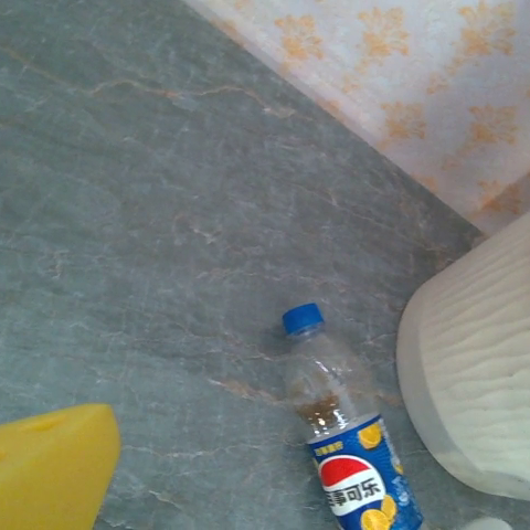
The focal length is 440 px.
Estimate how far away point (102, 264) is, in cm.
31.5
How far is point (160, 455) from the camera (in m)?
0.286
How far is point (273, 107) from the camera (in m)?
0.450
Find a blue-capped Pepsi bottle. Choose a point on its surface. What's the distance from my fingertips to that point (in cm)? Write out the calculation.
Where the fingertips would meet: at (332, 426), depth ≈ 9.4 cm
Blue-capped Pepsi bottle: at (328, 381), depth ≈ 31.3 cm
Ahead = object depth − fingertip depth = 31.3 − 9.4 = 21.9 cm
Right of the fingertips ≈ 0.0 cm
Down from the fingertips ≈ 4.9 cm
Total distance = √(ahead² + right² + down²) = √(21.9² + 0.0² + 4.9²) = 22.4 cm
